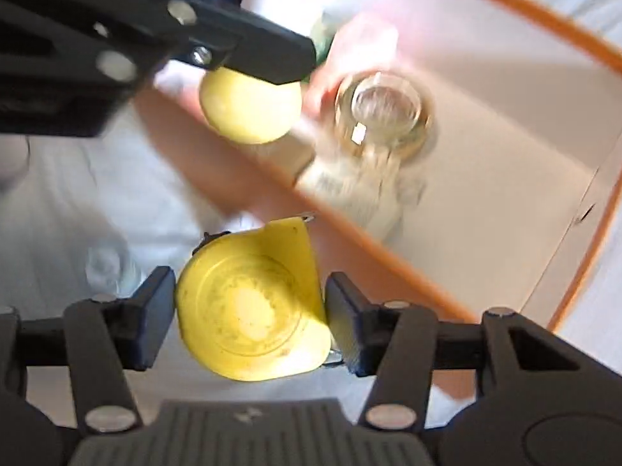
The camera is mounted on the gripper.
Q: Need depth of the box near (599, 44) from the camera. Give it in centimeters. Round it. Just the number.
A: 25
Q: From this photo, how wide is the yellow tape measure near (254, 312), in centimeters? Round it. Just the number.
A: 4
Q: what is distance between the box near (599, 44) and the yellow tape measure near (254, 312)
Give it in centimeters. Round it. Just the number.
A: 29
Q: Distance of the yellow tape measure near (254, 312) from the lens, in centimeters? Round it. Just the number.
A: 12
